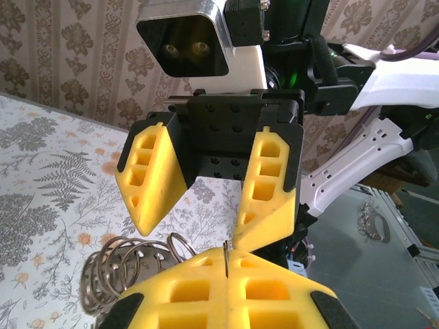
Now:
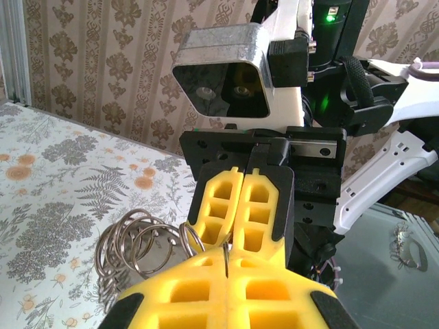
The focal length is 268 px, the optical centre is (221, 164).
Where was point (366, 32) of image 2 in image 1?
[341, 8]
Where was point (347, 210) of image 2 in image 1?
[322, 191]
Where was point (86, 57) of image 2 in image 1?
[37, 27]
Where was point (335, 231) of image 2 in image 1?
[308, 211]
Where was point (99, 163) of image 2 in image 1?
[61, 148]
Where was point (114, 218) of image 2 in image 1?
[80, 208]
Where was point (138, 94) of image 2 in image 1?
[101, 71]
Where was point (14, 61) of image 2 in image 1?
out of view
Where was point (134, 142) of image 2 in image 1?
[100, 124]
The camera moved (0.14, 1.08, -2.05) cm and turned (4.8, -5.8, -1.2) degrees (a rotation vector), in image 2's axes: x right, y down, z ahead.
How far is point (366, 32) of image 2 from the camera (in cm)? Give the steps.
Same point in image 1: (341, 8)
Lens distortion: small
Corrected for the turn = (341, 8) rotated by (-4.8, 5.8, 1.2) degrees = (372, 32)
Disparity in x = 372 - 366 = 6 px, too small to triangulate
Depth by eye ≈ 58.7 cm
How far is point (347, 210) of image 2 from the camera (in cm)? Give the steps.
Same point in image 1: (322, 191)
Lens distortion: small
Corrected for the turn = (322, 191) rotated by (-4.8, 5.8, 1.2) degrees = (355, 218)
Disparity in x = 355 - 347 = 8 px, too small to triangulate
Depth by eye ≈ 45.0 cm
